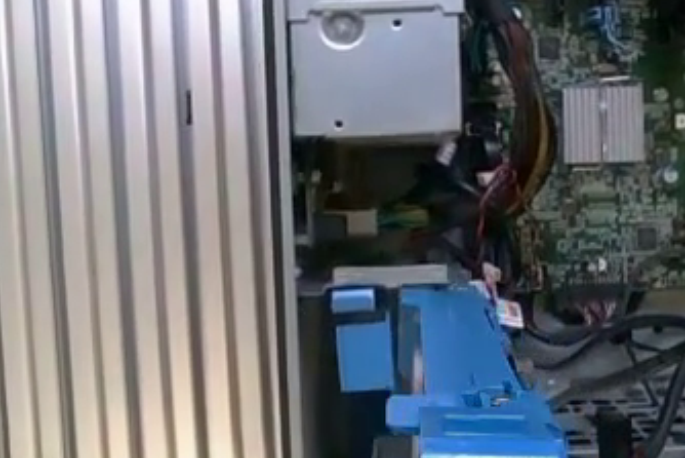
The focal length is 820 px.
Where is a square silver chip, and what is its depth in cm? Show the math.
Position in the image: (599, 111)
Edges: (601, 83), (604, 163)
Span in pixels = √((604 - 601)² + (163 - 83)²) = 80 px
Real span ≈ 4.4 cm
Distance from the camera = focal length · real span / span in pixels = 820 · 4.4 / 80 = 45.1 cm
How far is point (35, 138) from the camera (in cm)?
48.0
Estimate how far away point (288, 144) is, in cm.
30.4
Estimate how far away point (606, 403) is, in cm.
45.7
